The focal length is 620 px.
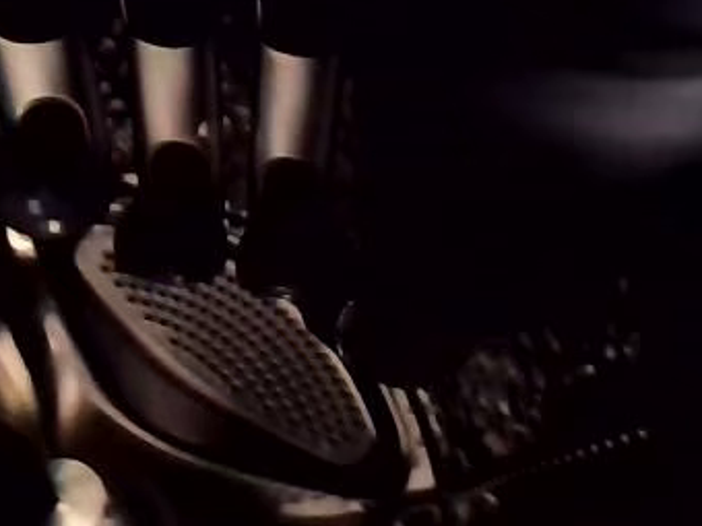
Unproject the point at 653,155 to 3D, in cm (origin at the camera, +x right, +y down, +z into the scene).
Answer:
(3.4, -1.2, 7.2)

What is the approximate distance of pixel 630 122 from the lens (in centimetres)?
7.0

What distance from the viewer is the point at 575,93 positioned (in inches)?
2.72

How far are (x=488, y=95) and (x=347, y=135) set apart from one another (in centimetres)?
1.7

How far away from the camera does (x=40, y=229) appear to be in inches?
4.13

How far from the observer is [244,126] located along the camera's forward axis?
0.082m

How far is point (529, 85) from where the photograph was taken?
2.72 inches

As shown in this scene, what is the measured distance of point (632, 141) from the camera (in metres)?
0.071

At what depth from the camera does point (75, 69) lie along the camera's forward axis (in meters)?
0.082

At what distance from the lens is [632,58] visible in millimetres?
65

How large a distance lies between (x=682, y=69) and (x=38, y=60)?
76 mm

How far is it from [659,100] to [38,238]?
97 mm

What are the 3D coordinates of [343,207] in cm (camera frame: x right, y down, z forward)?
(-0.1, -0.7, 8.2)

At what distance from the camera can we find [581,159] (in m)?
0.074

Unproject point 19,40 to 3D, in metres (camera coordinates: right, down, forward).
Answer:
(-0.042, -0.028, 0.079)
